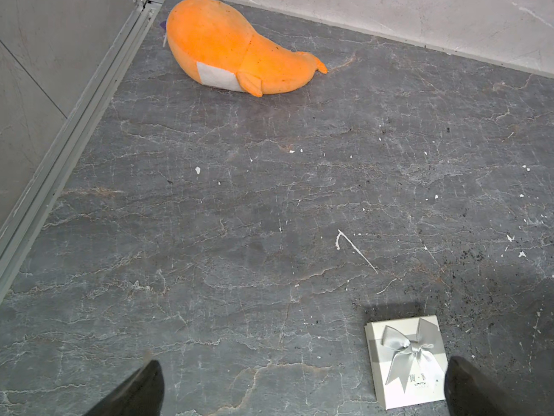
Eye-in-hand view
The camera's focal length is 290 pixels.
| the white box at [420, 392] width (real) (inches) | 3.0 |
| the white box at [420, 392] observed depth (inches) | 11.0 |
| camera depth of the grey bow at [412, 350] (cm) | 29.0 |
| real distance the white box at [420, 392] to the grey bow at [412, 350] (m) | 0.036 |
